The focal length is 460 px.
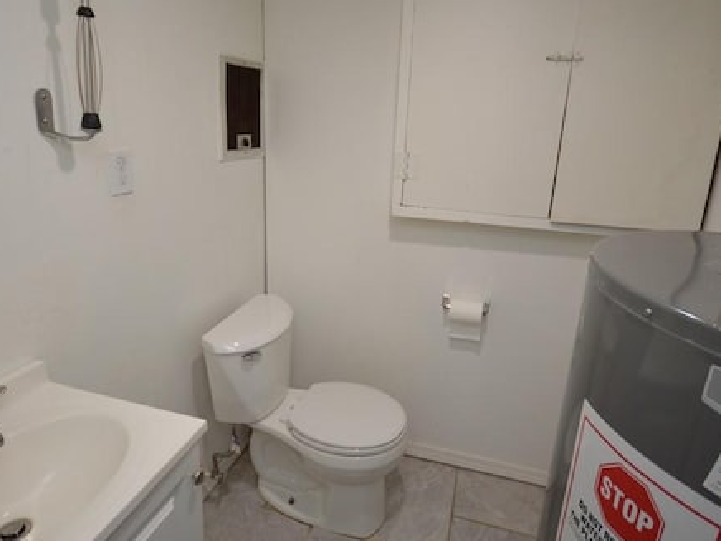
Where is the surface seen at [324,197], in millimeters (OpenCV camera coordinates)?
(-148, -306, 1906)

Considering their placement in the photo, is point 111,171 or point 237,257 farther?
point 237,257

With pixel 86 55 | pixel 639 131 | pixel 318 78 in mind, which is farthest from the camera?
pixel 318 78

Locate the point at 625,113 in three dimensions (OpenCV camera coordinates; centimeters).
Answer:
(84, -50, 143)

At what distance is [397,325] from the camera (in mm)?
1971

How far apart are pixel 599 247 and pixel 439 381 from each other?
1.33 m

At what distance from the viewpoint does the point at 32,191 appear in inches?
39.2

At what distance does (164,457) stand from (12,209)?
605mm

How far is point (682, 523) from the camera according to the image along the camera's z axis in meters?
0.54

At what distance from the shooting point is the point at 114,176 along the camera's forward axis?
1.20m

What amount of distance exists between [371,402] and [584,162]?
112 centimetres

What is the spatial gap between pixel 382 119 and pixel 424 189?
320 millimetres

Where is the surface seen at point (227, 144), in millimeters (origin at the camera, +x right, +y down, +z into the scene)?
(-483, -458, 1647)

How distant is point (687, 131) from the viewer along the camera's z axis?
54.6 inches

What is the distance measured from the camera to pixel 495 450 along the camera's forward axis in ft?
6.59

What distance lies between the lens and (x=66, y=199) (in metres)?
1.08

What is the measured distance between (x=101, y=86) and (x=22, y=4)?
23 centimetres

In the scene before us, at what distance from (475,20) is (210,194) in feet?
3.53

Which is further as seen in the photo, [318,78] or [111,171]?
[318,78]

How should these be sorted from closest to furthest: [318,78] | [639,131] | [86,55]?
[86,55] → [639,131] → [318,78]

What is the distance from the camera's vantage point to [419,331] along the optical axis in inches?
76.6

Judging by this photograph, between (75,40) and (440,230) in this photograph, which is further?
(440,230)

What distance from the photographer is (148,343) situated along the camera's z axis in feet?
4.65
